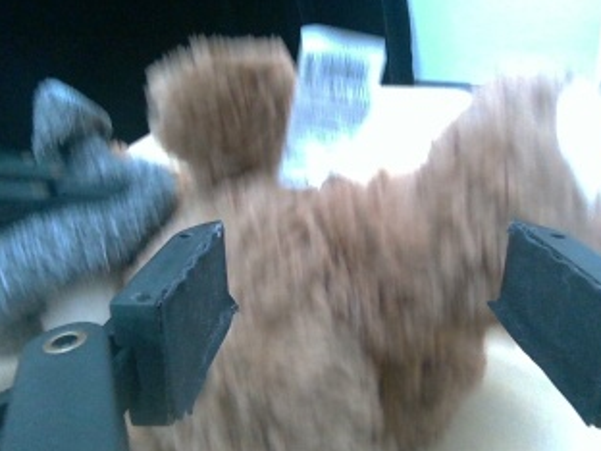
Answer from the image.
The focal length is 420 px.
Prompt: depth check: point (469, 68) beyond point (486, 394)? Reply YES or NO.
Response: YES.

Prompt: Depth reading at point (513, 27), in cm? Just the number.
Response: 148.8

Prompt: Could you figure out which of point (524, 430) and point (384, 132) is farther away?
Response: point (384, 132)

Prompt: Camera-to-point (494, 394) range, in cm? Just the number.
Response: 19.1

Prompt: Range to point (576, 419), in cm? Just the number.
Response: 17.3

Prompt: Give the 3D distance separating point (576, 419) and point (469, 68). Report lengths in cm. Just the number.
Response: 174.9

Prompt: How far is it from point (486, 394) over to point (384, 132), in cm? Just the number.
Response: 29.8

